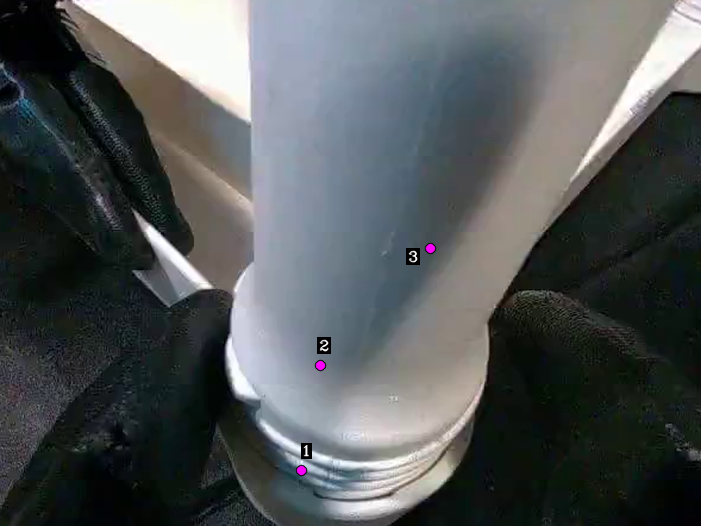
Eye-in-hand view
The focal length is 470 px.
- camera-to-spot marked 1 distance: 8.1 cm
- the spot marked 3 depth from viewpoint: 5.6 cm
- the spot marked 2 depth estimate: 7.2 cm
